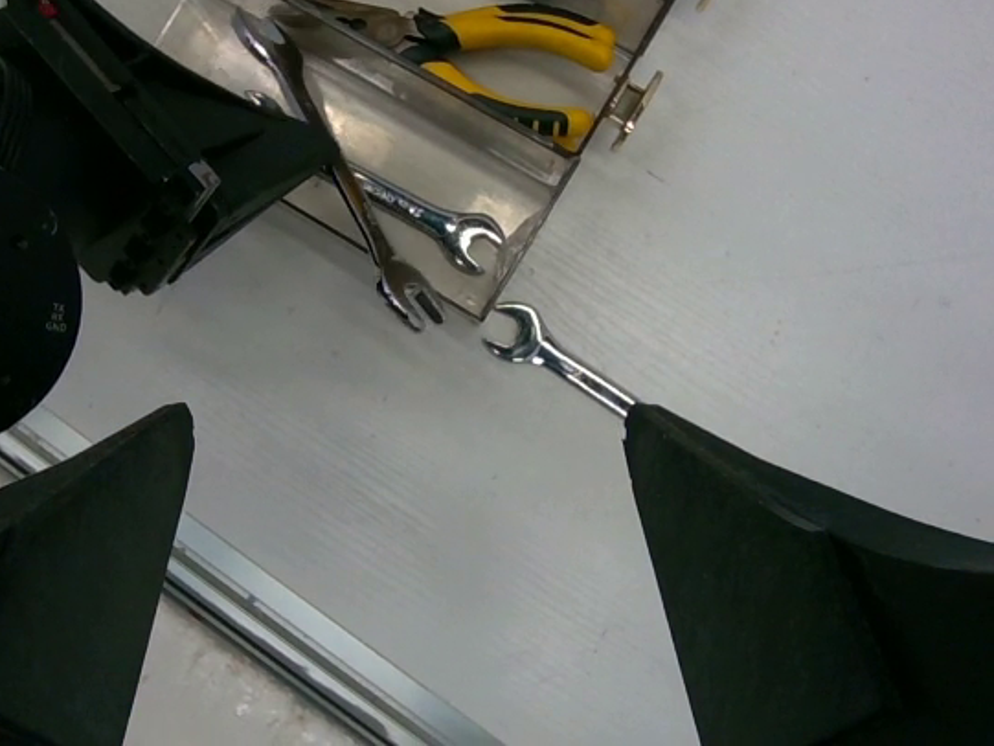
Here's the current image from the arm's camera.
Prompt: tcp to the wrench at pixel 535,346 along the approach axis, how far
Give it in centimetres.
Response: Still 14.1 centimetres.

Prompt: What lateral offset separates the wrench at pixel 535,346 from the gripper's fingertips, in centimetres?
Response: Roughly 6.2 centimetres to the right for the wrench at pixel 535,346.

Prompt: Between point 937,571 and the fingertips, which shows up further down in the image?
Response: In the image, point 937,571 appears further down.

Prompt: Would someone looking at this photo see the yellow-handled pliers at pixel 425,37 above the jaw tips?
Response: Yes.

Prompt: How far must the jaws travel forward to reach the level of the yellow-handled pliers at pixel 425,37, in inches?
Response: 9.5 inches ahead.

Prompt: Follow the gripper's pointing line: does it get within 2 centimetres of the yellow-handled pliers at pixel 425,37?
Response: no

